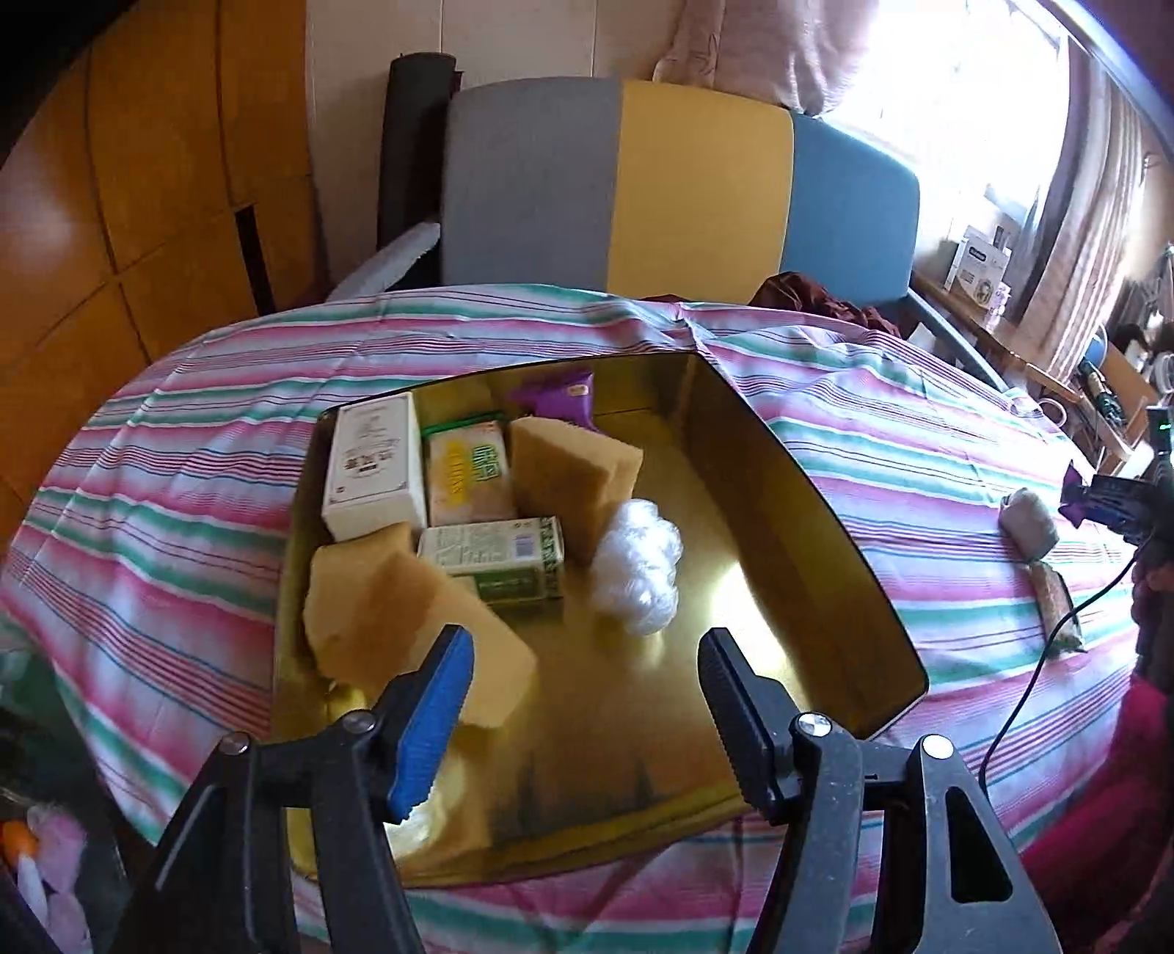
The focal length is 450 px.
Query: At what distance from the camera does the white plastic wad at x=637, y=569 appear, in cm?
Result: about 20.3 cm
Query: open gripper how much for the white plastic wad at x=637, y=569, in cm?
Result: about 4.1 cm
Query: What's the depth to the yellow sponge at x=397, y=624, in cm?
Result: about 13.8 cm
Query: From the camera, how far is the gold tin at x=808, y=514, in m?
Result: about 0.233 m
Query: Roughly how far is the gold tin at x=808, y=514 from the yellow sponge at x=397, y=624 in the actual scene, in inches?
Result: about 8.5 in
